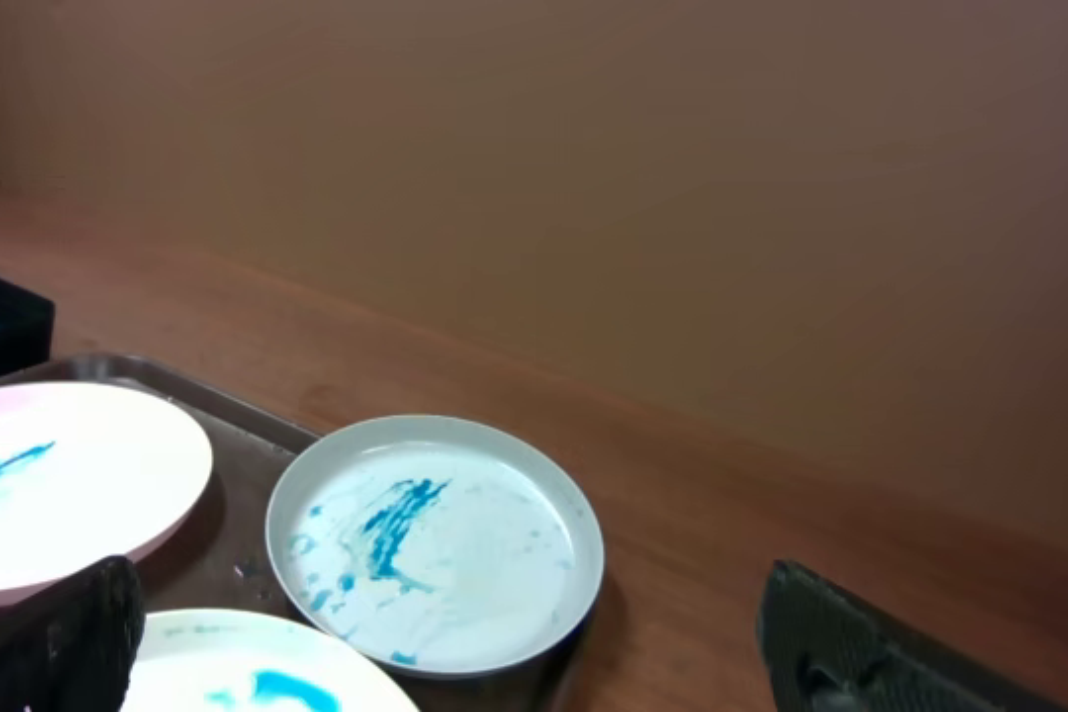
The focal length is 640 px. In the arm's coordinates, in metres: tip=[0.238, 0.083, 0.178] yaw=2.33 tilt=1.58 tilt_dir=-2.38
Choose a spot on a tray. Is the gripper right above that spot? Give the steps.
Tray: at (208, 570)
Going straight down, the gripper lands: below the image
Offset right in the image: about -0.093 m
Offset up in the image: about 0.182 m
Image right, in the arm's axes = (cos(yaw), sin(yaw)) = (cos(2.33), sin(2.33)) = (-0.688, 0.725)
Image up, in the arm's axes = (-sin(yaw), cos(yaw)) = (-0.725, -0.688)
Move = offset right * image right + offset up * image up = -0.093 * (-0.688, 0.725) + 0.182 * (-0.725, -0.688) = (-0.068, -0.193) m
New position = tip + move = (0.238, 0.083) + (-0.068, -0.193) = (0.170, -0.110) m
Length of the move = sqrt((-0.068)^2 + (-0.193)^2) = 0.205 m
Lined up (within 0.02 m)? 0.205 >= 0.02, so no
